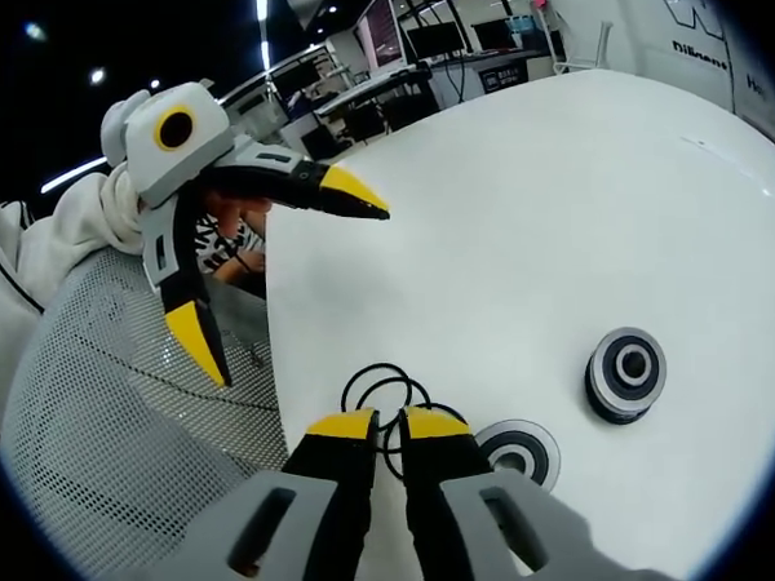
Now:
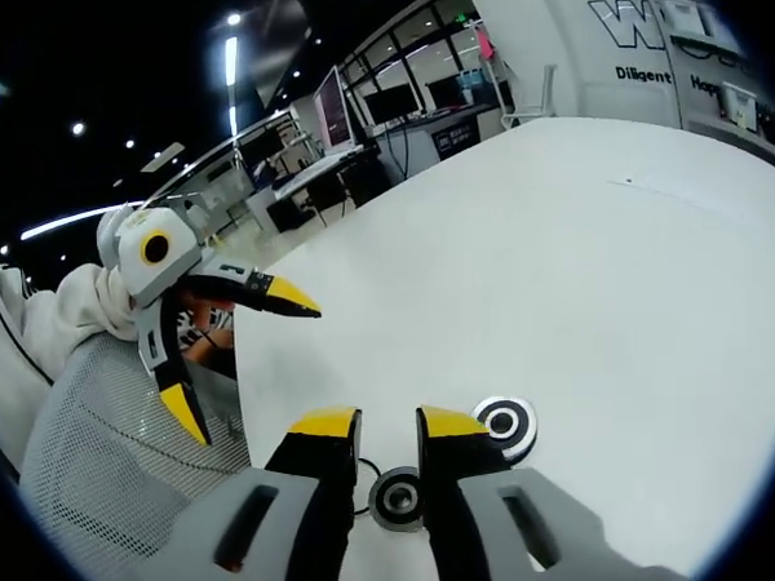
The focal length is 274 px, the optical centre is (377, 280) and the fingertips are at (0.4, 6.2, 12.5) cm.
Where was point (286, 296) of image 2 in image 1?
[345, 189]
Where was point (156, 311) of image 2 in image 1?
[170, 212]
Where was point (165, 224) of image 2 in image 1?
[190, 98]
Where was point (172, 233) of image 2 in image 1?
[198, 110]
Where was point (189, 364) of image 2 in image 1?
[208, 279]
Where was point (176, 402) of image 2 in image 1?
[186, 326]
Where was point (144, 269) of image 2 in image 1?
[157, 155]
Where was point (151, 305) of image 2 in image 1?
[164, 204]
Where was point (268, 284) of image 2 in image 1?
[322, 173]
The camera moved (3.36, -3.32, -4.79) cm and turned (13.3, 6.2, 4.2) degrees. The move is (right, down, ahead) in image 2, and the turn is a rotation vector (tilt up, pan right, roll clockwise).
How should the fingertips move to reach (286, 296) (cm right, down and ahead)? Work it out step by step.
Match in image 1: (345, 189)
Lens distortion: too large to triangulate
Estimated depth ≈ 21.0 cm
Right of the camera ≈ -7.3 cm
Down from the camera ≈ 1.3 cm
From the fingertips = (right, down, depth) - fingertips = (-7.3, 1.3, 21.0) - (0.4, 6.2, 12.5) = (-7.7, -4.9, 8.5) cm
Would closing now pinch that exact spot? no
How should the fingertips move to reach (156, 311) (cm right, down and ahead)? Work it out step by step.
Match in image 1: (170, 212)
Lens distortion: too large to triangulate
Estimated depth ≈ 17.2 cm
Right of the camera ≈ -18.3 cm
Down from the camera ≈ 2.6 cm
From the fingertips = (right, down, depth) - fingertips = (-18.3, 2.6, 17.2) - (0.4, 6.2, 12.5) = (-18.7, -3.6, 4.7) cm
Would closing now pinch that exact spot? no
